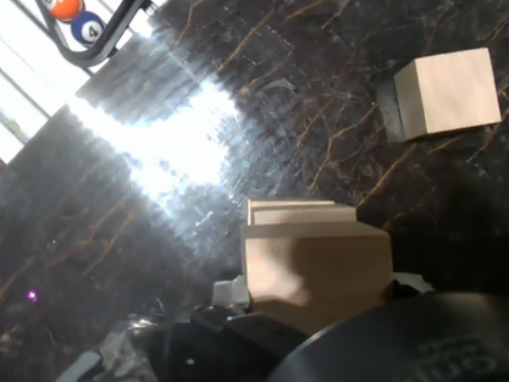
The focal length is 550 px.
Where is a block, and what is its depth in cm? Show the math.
Location: (444, 84)
Opposite edges: (439, 55), (453, 129)
Size in pixels = sqrt((453 - 439)**2 + (129 - 55)**2) = 75 px
Real size ~ 5.0 cm
Depth = focal length * real size / size in pixels = 550 * 5.0 / 75 = 36.7 cm
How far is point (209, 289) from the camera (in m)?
0.413
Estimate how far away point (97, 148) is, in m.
0.420
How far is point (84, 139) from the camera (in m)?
0.421
